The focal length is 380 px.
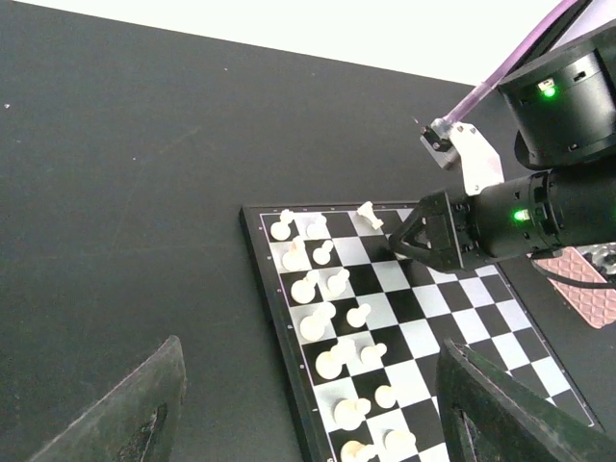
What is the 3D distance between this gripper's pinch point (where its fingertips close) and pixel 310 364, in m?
0.194

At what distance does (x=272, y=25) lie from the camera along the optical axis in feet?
1.913

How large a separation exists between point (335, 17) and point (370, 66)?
100 millimetres

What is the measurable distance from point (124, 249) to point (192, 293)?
0.065 metres

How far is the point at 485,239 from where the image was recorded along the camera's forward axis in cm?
28.1

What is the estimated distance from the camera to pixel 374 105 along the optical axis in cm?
57.7

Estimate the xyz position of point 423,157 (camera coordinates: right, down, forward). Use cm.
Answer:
(16.3, -10.8, 53.6)

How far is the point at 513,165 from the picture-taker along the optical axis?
2.036 ft

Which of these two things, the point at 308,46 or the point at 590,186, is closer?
the point at 590,186

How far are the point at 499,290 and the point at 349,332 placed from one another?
0.636 feet

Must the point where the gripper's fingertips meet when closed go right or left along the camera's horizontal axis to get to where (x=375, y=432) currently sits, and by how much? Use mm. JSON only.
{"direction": "right", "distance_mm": 46}

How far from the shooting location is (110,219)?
311 mm

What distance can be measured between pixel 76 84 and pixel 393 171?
1.225ft

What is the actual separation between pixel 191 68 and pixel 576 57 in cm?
41.7

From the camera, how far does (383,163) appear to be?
1.617ft

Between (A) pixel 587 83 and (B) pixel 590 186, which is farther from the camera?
(B) pixel 590 186

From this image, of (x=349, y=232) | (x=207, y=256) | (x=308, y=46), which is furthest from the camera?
(x=308, y=46)

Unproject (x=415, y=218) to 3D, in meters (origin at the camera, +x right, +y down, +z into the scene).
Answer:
(0.093, -0.014, 0.333)

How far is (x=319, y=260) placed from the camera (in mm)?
336

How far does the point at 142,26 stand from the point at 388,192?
0.390 meters

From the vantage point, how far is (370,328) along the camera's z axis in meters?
0.315

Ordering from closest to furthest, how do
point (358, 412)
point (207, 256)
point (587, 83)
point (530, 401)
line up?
point (530, 401) < point (587, 83) < point (358, 412) < point (207, 256)

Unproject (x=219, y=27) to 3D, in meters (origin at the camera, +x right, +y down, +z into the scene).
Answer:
(-0.135, -0.310, 0.563)

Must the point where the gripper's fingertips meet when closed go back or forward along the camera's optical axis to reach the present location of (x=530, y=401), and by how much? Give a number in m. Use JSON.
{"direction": "back", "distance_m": 0.033}

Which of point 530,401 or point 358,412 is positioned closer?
point 530,401

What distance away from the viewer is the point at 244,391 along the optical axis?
26.7 cm

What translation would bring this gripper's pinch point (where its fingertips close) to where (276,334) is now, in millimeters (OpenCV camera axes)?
(-25, 44, 191)
